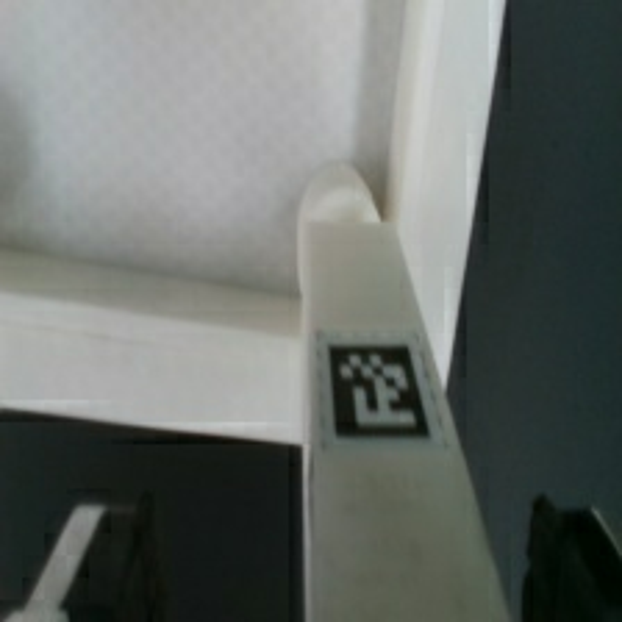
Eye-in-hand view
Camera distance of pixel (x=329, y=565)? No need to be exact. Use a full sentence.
The camera sees pixel (x=329, y=565) at a depth of 8 cm.
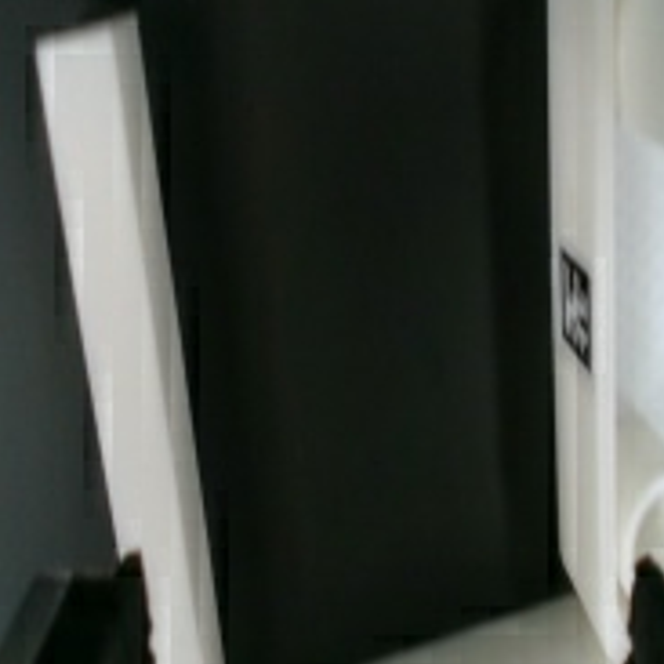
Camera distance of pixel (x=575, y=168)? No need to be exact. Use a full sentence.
The camera sees pixel (x=575, y=168) at a depth of 19 cm.
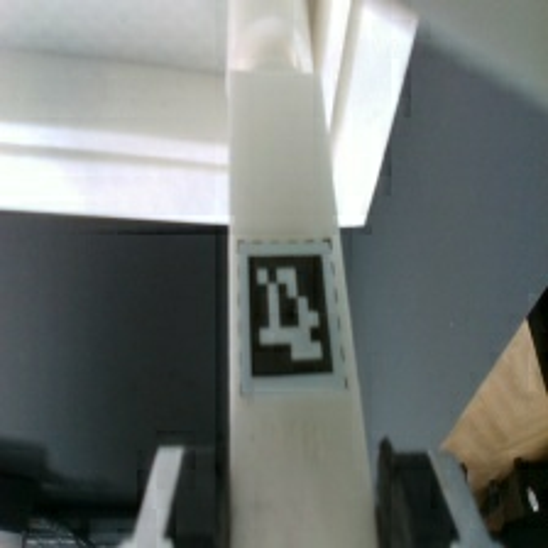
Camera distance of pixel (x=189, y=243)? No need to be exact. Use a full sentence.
The camera sees pixel (x=189, y=243) at a depth of 24 cm.
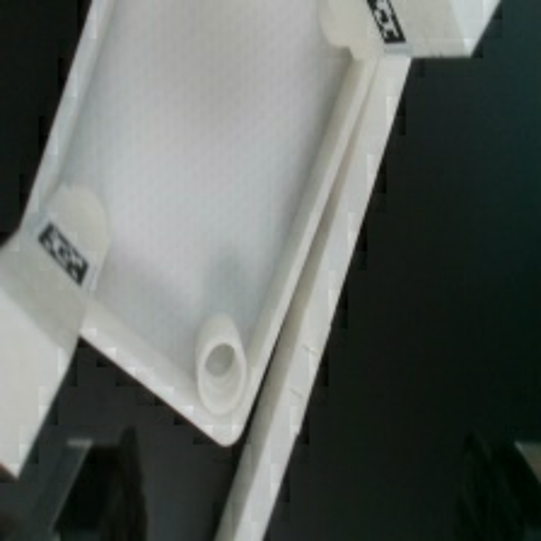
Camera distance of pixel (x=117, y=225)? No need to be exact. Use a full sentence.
The camera sees pixel (x=117, y=225) at a depth of 25 cm.
